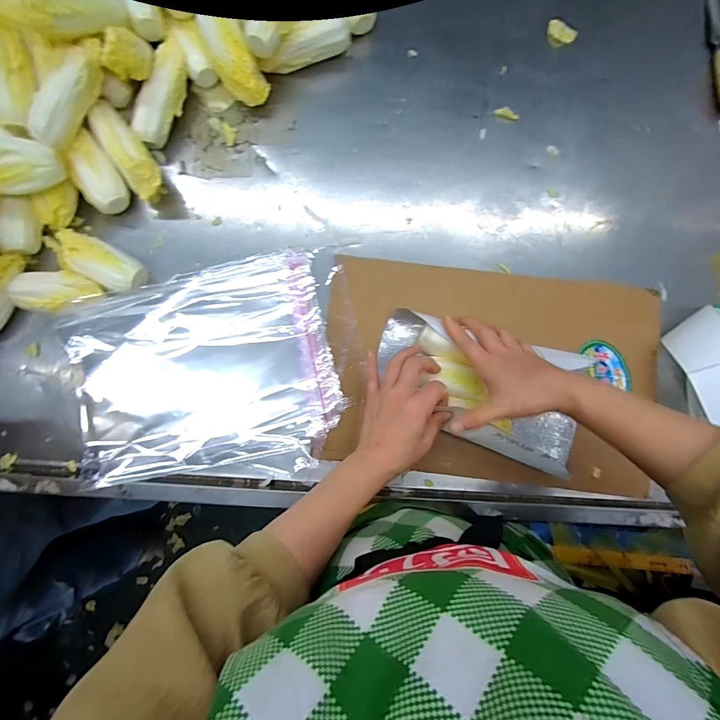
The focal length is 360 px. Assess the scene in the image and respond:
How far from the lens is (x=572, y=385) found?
1.049 ft

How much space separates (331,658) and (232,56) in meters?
0.610

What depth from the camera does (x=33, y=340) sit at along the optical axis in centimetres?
47.5

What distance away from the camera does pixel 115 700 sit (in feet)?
0.686

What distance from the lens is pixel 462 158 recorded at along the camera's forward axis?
50.0 cm

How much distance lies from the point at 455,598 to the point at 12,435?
0.579 m

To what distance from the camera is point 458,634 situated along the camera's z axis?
0.175 meters

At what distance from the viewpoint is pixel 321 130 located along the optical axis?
503 millimetres

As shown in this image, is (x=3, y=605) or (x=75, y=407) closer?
(x=75, y=407)

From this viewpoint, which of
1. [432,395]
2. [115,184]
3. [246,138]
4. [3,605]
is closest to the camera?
[432,395]

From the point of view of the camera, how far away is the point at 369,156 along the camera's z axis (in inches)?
19.77

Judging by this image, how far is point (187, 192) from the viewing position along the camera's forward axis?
49.7 centimetres

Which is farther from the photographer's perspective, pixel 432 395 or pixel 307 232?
pixel 307 232

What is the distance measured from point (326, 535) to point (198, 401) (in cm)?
26.9

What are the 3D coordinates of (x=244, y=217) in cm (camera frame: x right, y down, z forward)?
(-15.6, -19.2, 49.2)

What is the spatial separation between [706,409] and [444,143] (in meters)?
0.456

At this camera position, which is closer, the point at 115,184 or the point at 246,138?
the point at 115,184

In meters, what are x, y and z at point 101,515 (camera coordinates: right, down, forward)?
(-0.591, 0.356, 0.835)

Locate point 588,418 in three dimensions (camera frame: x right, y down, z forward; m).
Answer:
(0.194, 0.050, 0.310)

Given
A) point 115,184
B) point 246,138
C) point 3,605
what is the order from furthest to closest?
point 3,605, point 246,138, point 115,184

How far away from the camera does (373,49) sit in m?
0.512

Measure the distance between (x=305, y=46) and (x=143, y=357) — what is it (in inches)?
18.17

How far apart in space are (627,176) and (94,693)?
745 mm
